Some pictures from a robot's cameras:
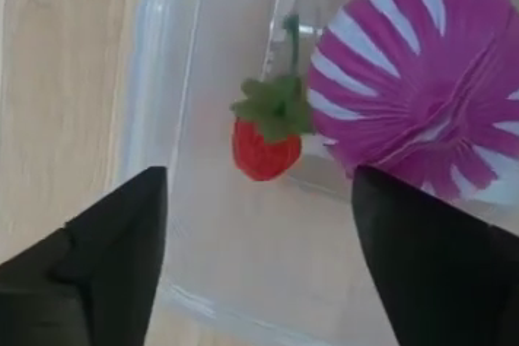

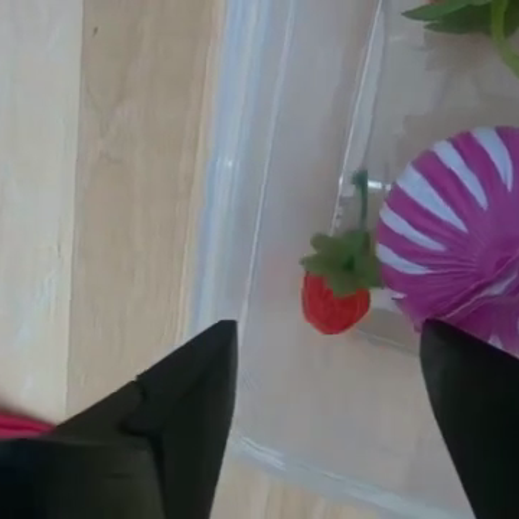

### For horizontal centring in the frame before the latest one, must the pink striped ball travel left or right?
left

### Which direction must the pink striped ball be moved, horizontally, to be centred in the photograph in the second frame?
left

